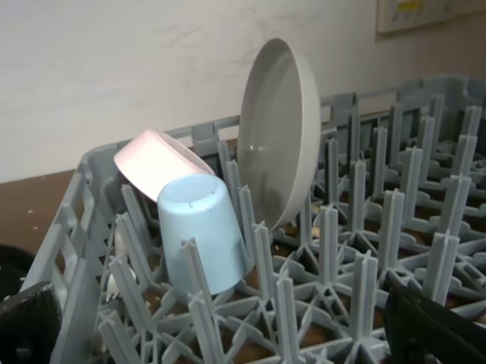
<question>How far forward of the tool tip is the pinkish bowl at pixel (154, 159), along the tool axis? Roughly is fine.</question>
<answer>About 24 centimeters.</answer>
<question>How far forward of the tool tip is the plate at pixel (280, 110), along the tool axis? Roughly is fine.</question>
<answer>About 26 centimeters.</answer>
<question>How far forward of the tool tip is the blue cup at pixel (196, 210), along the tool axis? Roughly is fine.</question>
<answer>About 15 centimeters.</answer>
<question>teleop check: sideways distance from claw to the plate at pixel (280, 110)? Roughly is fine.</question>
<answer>Right by 6 centimeters.</answer>
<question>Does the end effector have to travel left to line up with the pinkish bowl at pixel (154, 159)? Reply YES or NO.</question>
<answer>YES.</answer>
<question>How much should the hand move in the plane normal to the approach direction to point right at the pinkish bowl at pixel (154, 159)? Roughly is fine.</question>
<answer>Left by 6 centimeters, down by 5 centimeters.</answer>
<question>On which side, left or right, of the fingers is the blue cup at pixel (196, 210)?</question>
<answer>Left.</answer>
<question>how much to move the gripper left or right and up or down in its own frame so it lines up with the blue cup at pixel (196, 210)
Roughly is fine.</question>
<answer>Left by 2 centimeters, down by 6 centimeters.</answer>
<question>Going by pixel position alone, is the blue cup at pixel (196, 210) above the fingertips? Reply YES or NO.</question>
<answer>YES.</answer>
